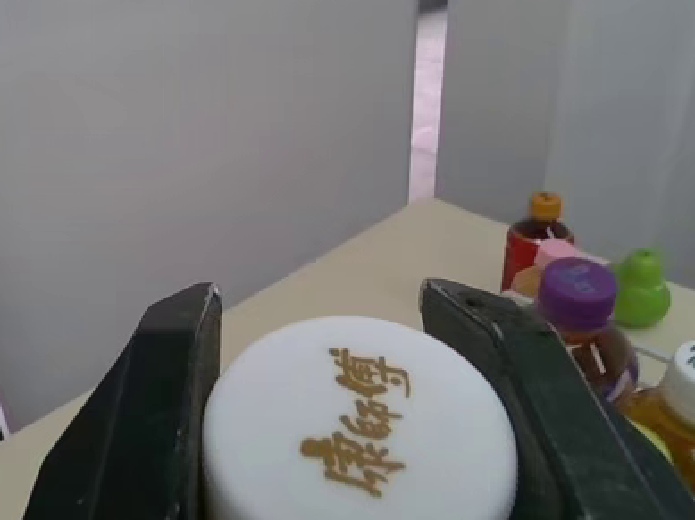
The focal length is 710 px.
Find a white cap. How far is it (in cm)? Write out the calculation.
Pixel: (360, 449)
Edge pixels: (208, 489), (513, 489)
Span in the image = 513 - 208 = 305 px
True span ≈ 2.8 cm
Depth = focal length × true span / span in the image = 710 × 2.8 / 305 = 6.5 cm
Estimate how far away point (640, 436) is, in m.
0.065
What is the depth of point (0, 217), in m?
0.706
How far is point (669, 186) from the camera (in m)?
1.040
